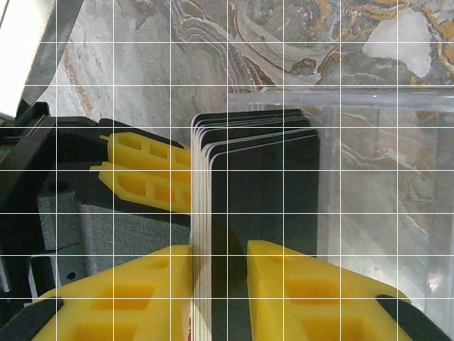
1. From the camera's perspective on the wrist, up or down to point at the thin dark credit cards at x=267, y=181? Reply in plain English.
Go up.
